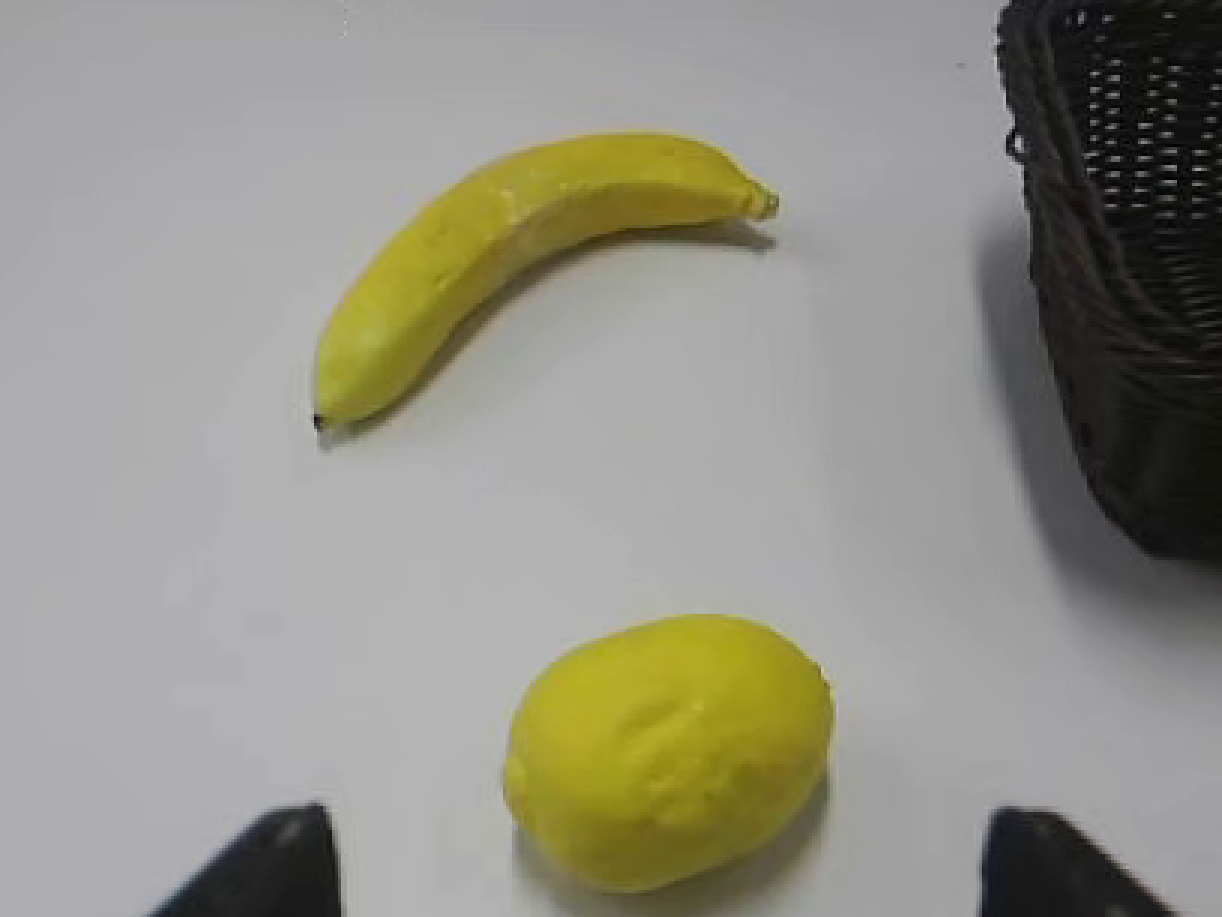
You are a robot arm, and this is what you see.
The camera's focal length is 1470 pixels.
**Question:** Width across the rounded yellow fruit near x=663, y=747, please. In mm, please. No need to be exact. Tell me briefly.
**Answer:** Something like 82 mm.

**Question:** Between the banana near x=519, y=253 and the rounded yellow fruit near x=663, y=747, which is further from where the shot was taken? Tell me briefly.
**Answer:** My answer is the banana.

